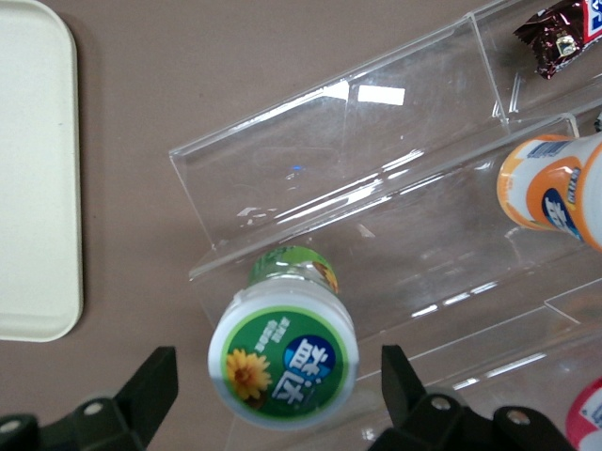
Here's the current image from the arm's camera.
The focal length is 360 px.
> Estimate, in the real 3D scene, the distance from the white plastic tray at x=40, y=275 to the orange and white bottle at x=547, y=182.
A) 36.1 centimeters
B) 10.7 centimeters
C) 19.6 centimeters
A
